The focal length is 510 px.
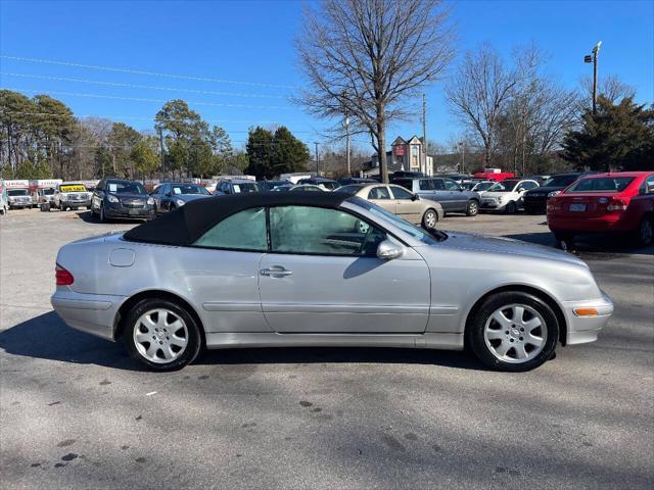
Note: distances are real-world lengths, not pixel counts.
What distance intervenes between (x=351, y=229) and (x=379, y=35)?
21.3 metres

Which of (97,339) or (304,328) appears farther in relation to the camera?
(97,339)

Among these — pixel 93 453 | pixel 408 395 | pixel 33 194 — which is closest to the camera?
pixel 93 453

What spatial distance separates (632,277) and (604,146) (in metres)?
37.6

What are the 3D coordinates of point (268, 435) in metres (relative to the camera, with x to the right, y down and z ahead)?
(-0.38, 1.23, 3.31)

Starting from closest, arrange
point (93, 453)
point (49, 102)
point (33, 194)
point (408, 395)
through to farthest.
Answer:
1. point (93, 453)
2. point (408, 395)
3. point (33, 194)
4. point (49, 102)

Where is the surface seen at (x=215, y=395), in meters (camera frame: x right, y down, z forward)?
(-0.85, 1.15, 3.90)

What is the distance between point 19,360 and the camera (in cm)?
480

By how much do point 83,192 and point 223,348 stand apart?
30.7 m

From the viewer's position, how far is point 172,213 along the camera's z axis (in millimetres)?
4578

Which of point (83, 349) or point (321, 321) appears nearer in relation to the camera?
point (321, 321)

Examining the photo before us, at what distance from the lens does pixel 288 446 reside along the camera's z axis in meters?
3.17

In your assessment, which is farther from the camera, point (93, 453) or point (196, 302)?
point (196, 302)

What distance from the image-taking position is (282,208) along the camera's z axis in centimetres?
430

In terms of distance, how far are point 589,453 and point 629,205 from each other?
8285 millimetres

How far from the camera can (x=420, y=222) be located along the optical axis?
16.7 m

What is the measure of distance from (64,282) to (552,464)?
3999mm

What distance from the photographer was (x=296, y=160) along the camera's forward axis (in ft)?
253

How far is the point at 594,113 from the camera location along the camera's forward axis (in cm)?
3822

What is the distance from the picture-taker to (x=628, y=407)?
3.56m

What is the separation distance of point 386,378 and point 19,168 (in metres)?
75.8

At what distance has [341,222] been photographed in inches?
167

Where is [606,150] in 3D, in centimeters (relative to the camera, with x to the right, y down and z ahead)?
(2213, -749, 4050)
